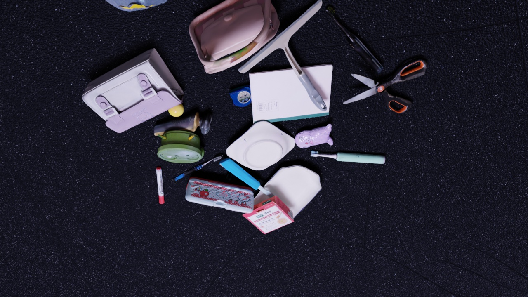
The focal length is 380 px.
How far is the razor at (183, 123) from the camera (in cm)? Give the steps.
Opposite edges: (154, 126), (210, 125)
Physical span across the line of sight: about 14.9 cm
Span in pixels = sqrt((210 - 154)^2 + (126 - 125)^2) = 56 px
Depth = focal length * physical span / span in pixels = 380 * 14.9 / 56 = 101.1 cm
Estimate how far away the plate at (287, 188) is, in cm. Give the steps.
Opposite edges: (254, 204), (319, 176)
Physical span across the line of sight: about 22.2 cm
Span in pixels = sqrt((319 - 254)^2 + (204 - 176)^2) = 71 px
Depth = focal length * physical span / span in pixels = 380 * 22.2 / 71 = 118.8 cm
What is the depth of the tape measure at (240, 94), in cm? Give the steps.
Opposite edges: (241, 86), (241, 107)
Physical span across the line of sight: about 5.4 cm
Span in pixels = 107 - 86 = 21 px
Depth = focal length * physical span / span in pixels = 380 * 5.4 / 21 = 97.7 cm
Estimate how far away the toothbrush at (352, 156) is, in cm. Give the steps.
Opposite edges: (310, 154), (385, 160)
Physical span across the line of sight: about 22.1 cm
Span in pixels = sqrt((385 - 310)^2 + (160 - 154)^2) = 75 px
Depth = focal length * physical span / span in pixels = 380 * 22.1 / 75 = 112.0 cm
